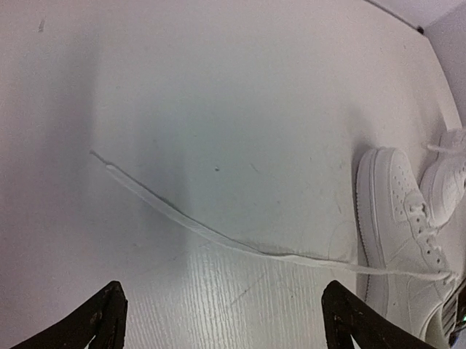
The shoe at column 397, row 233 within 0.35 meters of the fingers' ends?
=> yep
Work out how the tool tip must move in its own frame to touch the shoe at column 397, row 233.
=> 0.187 meters to the right, then 0.072 meters down, then 0.110 meters forward
